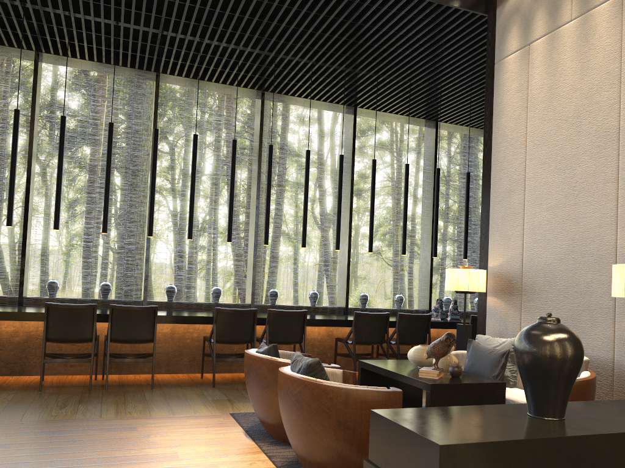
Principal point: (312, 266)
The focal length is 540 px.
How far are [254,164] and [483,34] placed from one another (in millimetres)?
3670

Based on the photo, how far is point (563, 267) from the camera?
14.4ft

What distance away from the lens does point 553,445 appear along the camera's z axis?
219cm

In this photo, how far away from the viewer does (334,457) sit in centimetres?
284

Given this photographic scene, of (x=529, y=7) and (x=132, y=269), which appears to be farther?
(x=132, y=269)

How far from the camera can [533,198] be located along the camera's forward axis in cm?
477

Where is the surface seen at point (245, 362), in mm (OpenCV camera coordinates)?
(-483, 691, 3872)

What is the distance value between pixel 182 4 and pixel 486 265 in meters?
4.35

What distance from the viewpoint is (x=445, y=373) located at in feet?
12.2

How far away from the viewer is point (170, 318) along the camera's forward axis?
594 centimetres

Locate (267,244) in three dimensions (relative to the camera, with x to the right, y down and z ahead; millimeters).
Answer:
(-558, -265, 6718)

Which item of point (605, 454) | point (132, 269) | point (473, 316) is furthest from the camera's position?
point (132, 269)

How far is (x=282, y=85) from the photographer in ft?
25.1

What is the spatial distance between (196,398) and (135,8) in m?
4.20

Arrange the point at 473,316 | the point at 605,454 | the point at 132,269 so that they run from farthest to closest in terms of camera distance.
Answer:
the point at 132,269 → the point at 473,316 → the point at 605,454

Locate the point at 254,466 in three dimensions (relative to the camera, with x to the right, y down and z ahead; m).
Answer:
(-0.35, 1.20, 3.22)

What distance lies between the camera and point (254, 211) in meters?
7.94

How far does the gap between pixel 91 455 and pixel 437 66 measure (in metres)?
5.97

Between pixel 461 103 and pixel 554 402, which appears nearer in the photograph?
pixel 554 402

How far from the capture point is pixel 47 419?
4055 millimetres

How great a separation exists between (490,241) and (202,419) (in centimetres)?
315

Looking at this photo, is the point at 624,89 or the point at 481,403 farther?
the point at 624,89

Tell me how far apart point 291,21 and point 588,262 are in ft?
13.0
